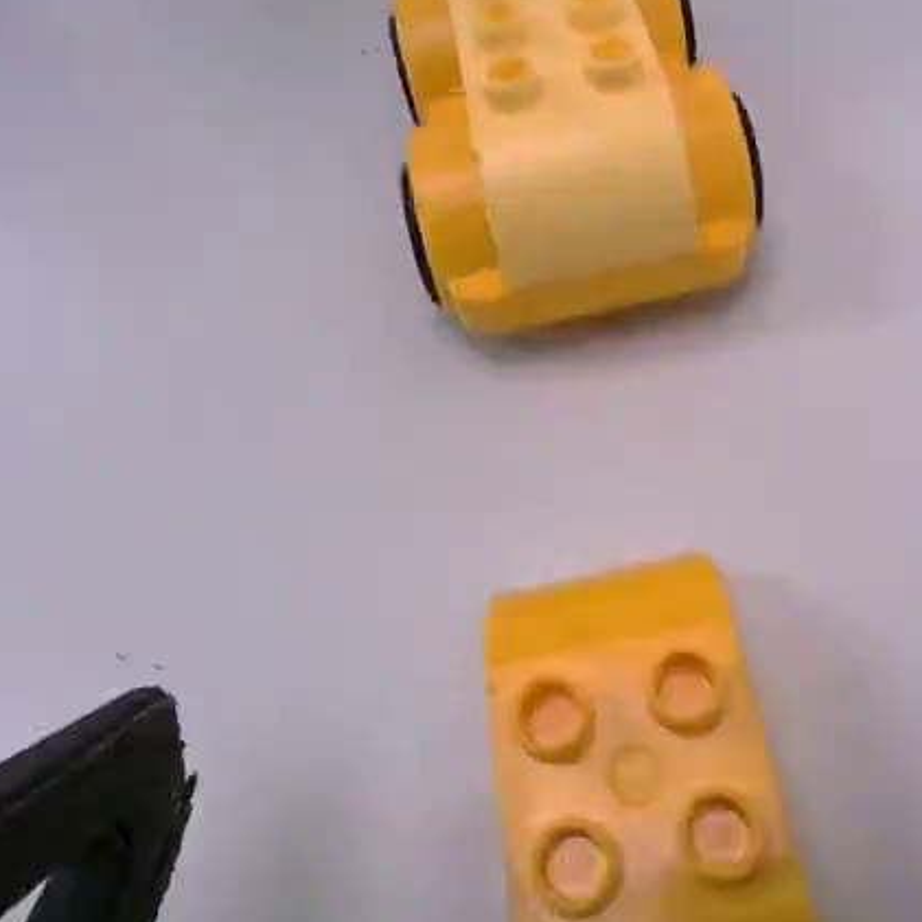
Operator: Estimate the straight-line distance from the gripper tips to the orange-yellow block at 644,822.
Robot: roughly 1.1 cm
